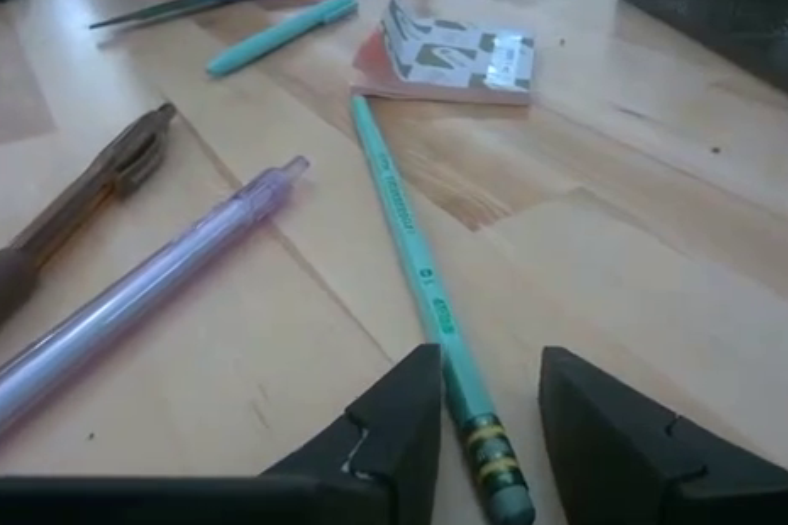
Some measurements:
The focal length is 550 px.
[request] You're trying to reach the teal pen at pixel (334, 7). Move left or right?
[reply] Should be left.
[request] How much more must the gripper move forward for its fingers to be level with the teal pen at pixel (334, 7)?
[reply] About 8.3in.
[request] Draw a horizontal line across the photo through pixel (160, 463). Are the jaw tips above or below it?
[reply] The jaw tips appear above pixel (160, 463) in the photo.
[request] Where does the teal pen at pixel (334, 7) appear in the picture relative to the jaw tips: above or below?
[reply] In the picture, the teal pen at pixel (334, 7) is above the jaw tips.
